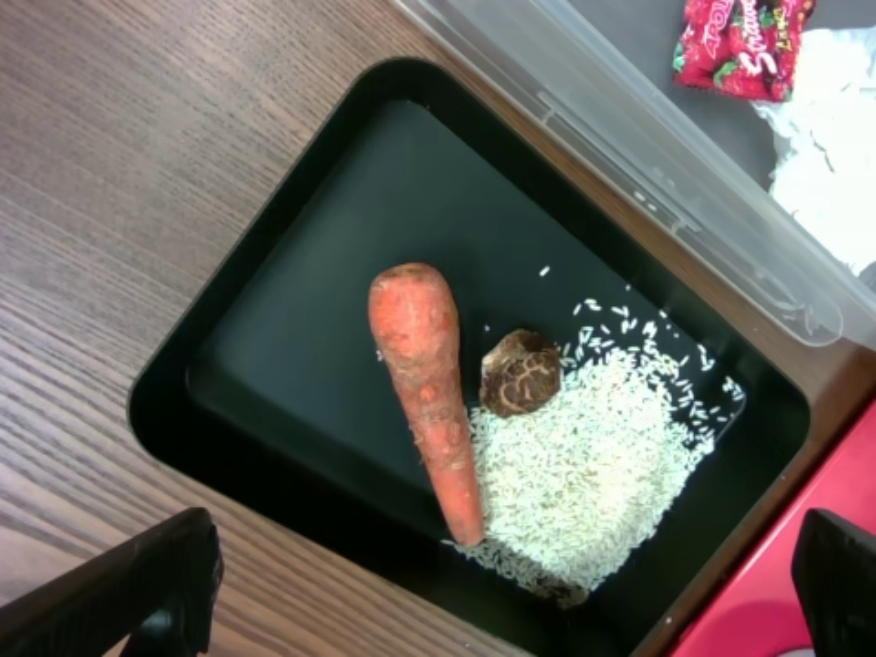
For a person standing where the camera is and facing the same way, which hand, right or left, is nearer to the loose rice?

Right.

To get the loose rice out of the picture by the longest sideways route, do I slide it right or left?

Left.

